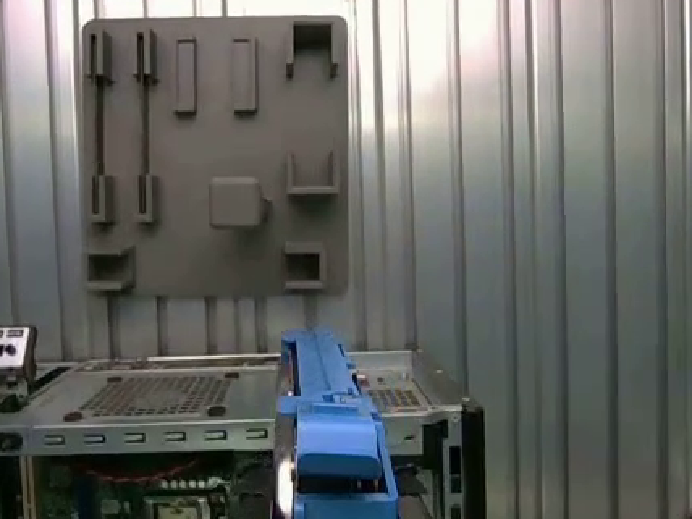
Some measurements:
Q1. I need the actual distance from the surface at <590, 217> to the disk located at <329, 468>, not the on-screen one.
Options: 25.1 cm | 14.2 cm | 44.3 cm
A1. 44.3 cm

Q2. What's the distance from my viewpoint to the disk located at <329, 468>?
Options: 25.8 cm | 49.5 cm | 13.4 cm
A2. 13.4 cm

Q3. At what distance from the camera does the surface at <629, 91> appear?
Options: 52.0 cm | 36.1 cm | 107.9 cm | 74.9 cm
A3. 52.0 cm

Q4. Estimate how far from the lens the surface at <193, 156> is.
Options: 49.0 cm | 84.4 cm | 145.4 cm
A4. 49.0 cm

